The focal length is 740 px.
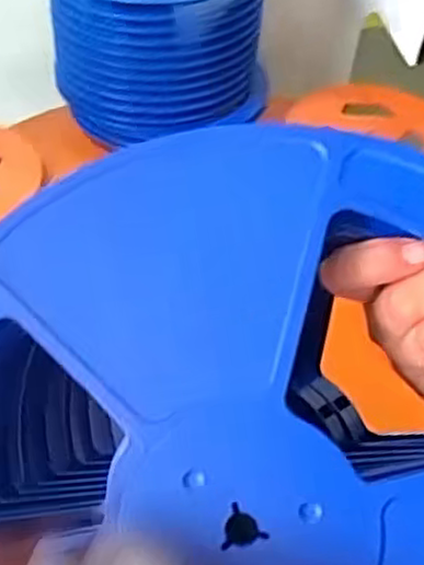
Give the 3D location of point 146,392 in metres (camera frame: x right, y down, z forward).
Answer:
(-0.027, 0.046, 0.305)

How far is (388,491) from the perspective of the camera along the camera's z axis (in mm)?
287

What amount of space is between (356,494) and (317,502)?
0.01 m

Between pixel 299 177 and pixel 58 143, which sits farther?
pixel 58 143

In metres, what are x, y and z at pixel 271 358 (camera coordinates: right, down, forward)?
(0.024, 0.032, 0.306)

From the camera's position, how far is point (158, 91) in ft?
3.87

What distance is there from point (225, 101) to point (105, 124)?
201mm

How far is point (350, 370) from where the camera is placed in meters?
0.70

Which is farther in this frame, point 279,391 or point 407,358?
point 407,358

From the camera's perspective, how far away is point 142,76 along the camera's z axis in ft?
3.78

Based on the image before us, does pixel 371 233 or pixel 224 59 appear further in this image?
pixel 224 59

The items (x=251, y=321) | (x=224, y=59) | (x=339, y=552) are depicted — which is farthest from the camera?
(x=224, y=59)

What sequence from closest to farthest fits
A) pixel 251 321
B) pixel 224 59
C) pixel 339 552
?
pixel 339 552 < pixel 251 321 < pixel 224 59

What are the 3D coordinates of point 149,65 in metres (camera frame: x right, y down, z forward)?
(-0.094, -0.311, 1.142)

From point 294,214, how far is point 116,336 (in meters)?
0.09

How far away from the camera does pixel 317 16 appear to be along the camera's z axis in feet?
5.09

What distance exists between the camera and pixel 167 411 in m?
0.30

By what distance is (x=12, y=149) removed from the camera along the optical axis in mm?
1205

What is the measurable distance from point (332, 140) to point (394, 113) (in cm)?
107.7

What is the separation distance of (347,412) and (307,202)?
14.2cm

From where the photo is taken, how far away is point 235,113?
1.28 m

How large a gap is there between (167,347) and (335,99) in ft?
3.51

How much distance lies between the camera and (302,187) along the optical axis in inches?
12.47
